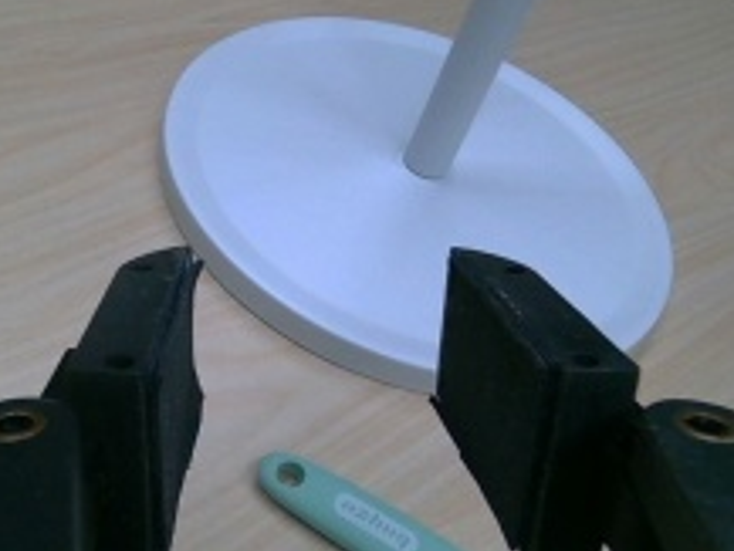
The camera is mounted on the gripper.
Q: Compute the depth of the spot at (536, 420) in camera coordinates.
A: 3.3in
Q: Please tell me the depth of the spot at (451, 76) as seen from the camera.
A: 10.8in
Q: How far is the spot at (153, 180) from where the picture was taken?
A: 10.5in
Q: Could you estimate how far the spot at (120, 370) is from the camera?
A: 3.0in
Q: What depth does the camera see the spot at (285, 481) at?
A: 7.9in
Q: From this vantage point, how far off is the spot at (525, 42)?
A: 16.9in
